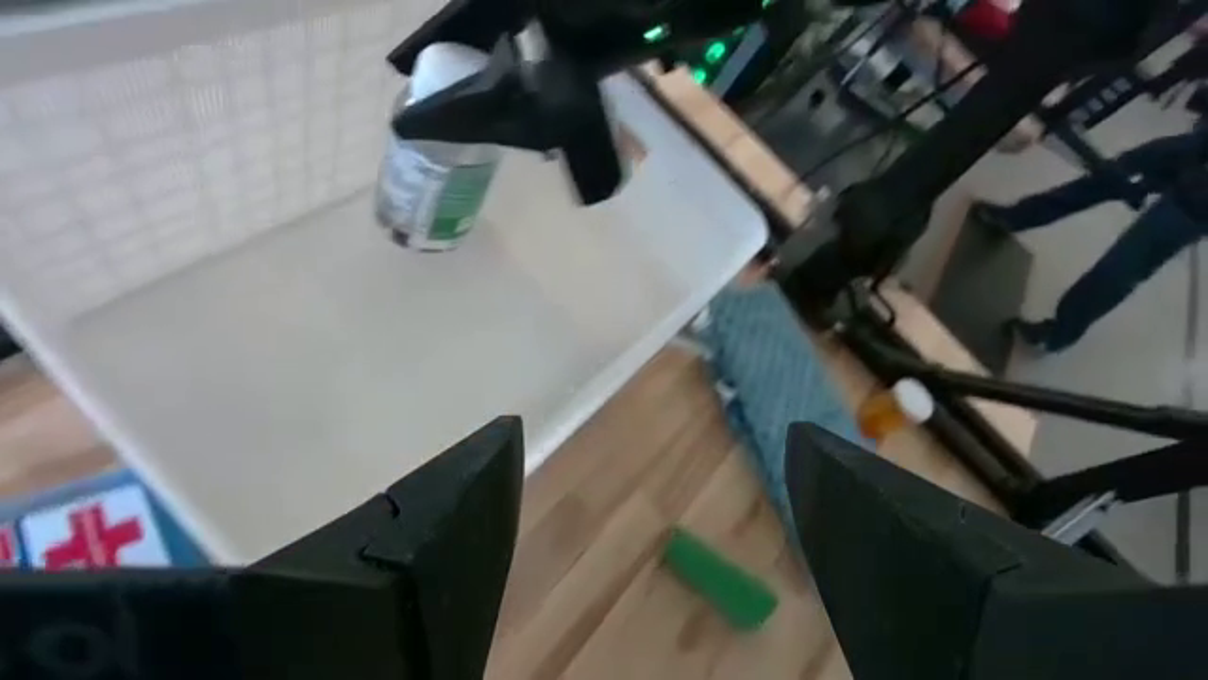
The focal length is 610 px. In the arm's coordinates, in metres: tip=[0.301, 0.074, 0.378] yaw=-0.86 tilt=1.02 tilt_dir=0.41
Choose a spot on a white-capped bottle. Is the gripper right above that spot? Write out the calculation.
White-capped bottle: pixel (433, 184)
Going straight down, the gripper lands at: (374, 677)
Error right in the image ≈ -0.043 m (measured parallel to the ground, though from here the point appears right of the landing spot)
Error up in the image ≈ 0.229 m
Image right, in the arm's axes = (cos(yaw), sin(yaw)) = (cos(-0.86), sin(-0.86)) = (0.652, -0.758)
Image up, in the arm's axes = (-sin(yaw), cos(yaw)) = (0.758, 0.652)
Move = error right × image right + error up × image up = -0.043 × (0.652, -0.758) + 0.229 × (0.758, 0.652) = (0.146, 0.182) m
Target = tip + move = (0.301, 0.074) + (0.146, 0.182) = (0.447, 0.256) m
Length of the move = √(0.146² + 0.182²) = 0.233 m
Lined up (within 0.02 m)? 0.233 ≥ 0.02, so no
